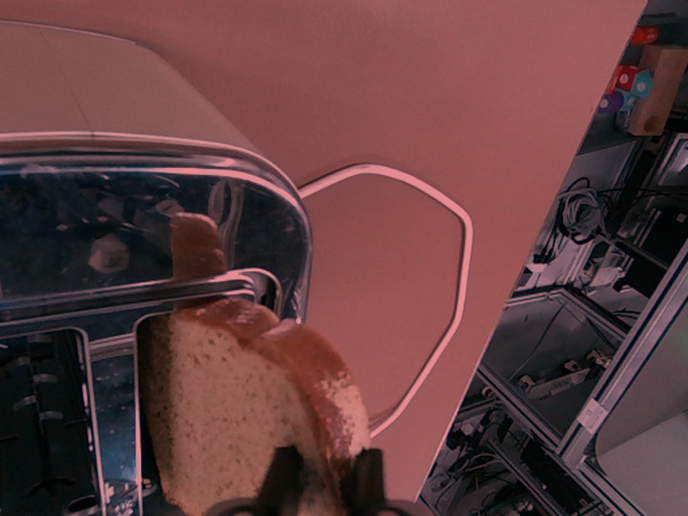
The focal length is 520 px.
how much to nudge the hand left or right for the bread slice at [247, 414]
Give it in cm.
left: 2.8 cm
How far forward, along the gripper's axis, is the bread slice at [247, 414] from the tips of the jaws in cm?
approx. 0.9 cm
